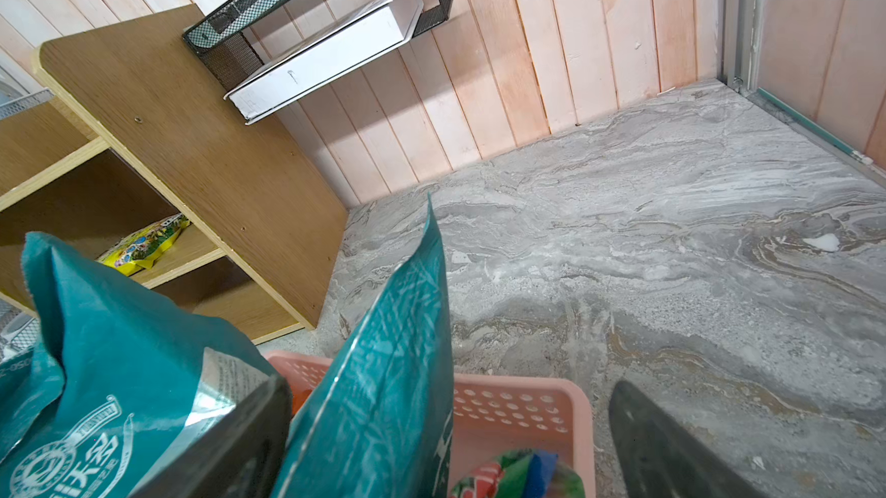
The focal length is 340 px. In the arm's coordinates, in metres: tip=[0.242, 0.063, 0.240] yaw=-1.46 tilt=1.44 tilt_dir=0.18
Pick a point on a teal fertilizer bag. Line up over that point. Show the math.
Teal fertilizer bag: pixel (134, 374)
Going straight down, the gripper lands at: (526, 487)
Gap right in the picture ≈ -0.202 m
Gap up in the picture ≈ 0.056 m
Picture right, in the arm's axes = (cos(yaw), sin(yaw)) = (cos(-1.46), sin(-1.46)) = (0.111, -0.994)
Picture up, in the arm's axes = (-sin(yaw), cos(yaw)) = (0.994, 0.111)
Move = gap right × picture right + gap up × picture up = -0.202 × (0.111, -0.994) + 0.056 × (0.994, 0.111) = (0.033, 0.207) m
New position = tip + move = (0.242, 0.063) + (0.033, 0.207) = (0.275, 0.270) m
Distance to move = √(0.033² + 0.207²) = 0.210 m
Lined up already (within 0.02 m)? 0.210 ≥ 0.02, so no
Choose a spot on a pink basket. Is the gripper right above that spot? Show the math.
Pink basket: pixel (510, 412)
Going straight down, the gripper lands at: (526, 487)
Gap right in the picture ≈ -0.038 m
Gap up in the picture ≈ 0.085 m
Picture right, in the arm's axes = (cos(yaw), sin(yaw)) = (cos(-1.46), sin(-1.46)) = (0.111, -0.994)
Picture up, in the arm's axes = (-sin(yaw), cos(yaw)) = (0.994, 0.111)
Move = gap right × picture right + gap up × picture up = -0.038 × (0.111, -0.994) + 0.085 × (0.994, 0.111) = (0.080, 0.047) m
New position = tip + move = (0.242, 0.063) + (0.080, 0.047) = (0.322, 0.110) m
Distance to move = √(0.080² + 0.047²) = 0.093 m
Lined up (within 0.02 m)? 0.093 ≥ 0.02, so no
